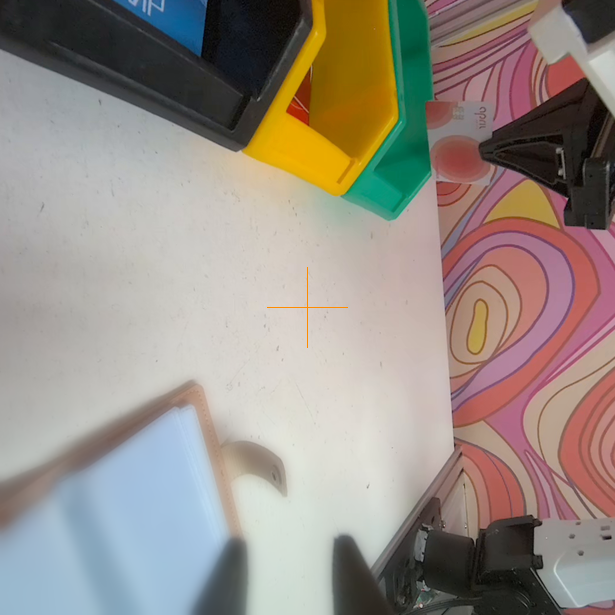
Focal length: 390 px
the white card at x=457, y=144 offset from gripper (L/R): right by 15.0 centimeters
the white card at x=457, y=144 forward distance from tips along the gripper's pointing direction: 31.2 centimeters
